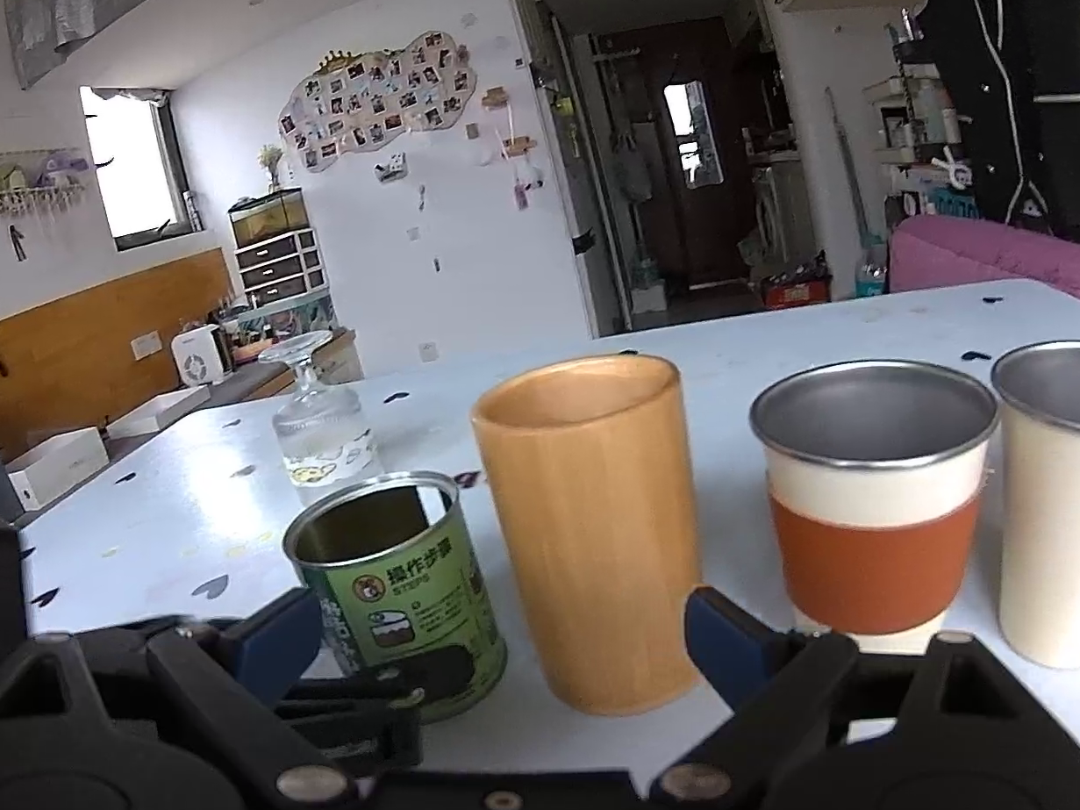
After img = np.flipud(img), which side of the cup is the wooden tumbler on, right or left?

Left

Is it false or true that the wooden tumbler lies on the side of the cup opposite the left?

False

